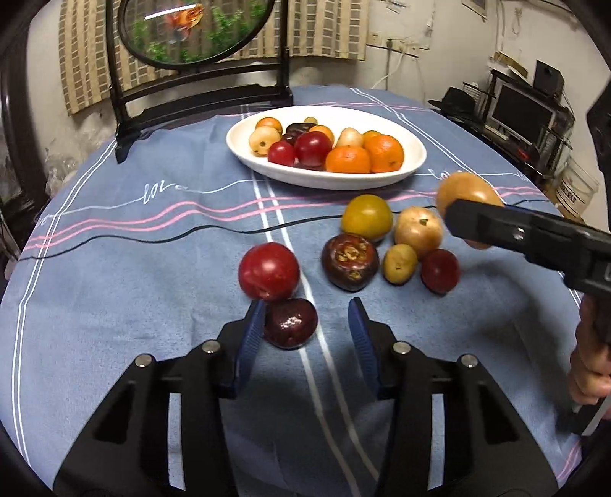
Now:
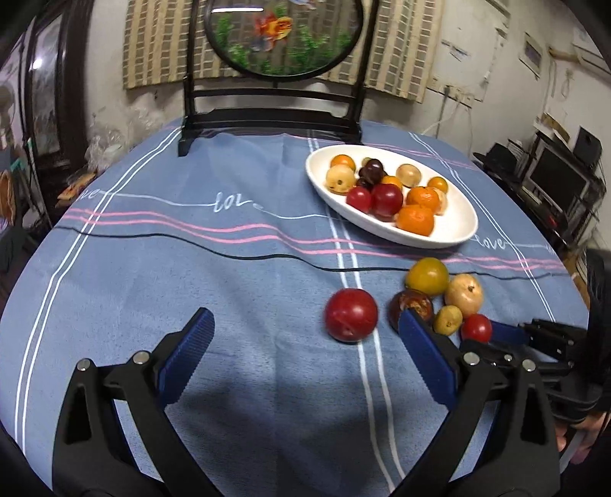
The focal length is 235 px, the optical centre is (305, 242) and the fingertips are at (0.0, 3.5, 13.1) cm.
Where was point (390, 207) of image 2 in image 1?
[317, 155]
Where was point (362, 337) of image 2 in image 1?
[279, 295]
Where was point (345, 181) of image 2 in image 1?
[268, 142]
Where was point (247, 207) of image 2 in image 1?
[169, 190]
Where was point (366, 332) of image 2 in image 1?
[282, 289]
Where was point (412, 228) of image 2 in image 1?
[341, 170]
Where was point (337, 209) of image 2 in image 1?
[259, 170]
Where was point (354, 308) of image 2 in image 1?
[265, 264]
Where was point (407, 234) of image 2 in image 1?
[335, 176]
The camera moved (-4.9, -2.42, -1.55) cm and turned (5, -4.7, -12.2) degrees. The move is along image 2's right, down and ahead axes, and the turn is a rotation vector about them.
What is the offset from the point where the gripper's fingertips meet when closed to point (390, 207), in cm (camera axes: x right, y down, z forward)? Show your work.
Same point in image 1: (317, 155)
Lens distortion: too large to triangulate
Depth ≈ 24.9 cm
Right of the camera ≈ 9.6 cm
Down from the camera ≈ -3.9 cm
Offset = (right, down, depth) - fingertips = (9.6, -3.9, 24.9) - (0.0, 3.5, 13.1) = (9.6, -7.4, 11.8) cm
Between the fingers? no
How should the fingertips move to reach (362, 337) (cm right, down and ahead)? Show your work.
Same point in image 1: (279, 295)
Lens distortion: small
Corrected for the turn = (279, 295) rotated by (-5, 4.7, 12.2) degrees = (285, 312)
Parallax in x = 285 - 362 = -77 px
Pixels from centre = 285 - 305 = -20 px
Depth = (focal length × move right - pixels from centre × move ahead) / parallax = (235 × (-4.9) - (-20) × (-1.55)) / (-77) = (-1151.5 - 31) / (-77) = -1182.5 / (-77) = 15.4 cm
Right of the camera ≈ 4.0 cm
Down from the camera ≈ 6.7 cm
Offset = (right, down, depth) - fingertips = (4.0, 6.7, 15.4) - (0.0, 3.5, 13.1) = (4.0, 3.2, 2.3) cm
Between the fingers? no
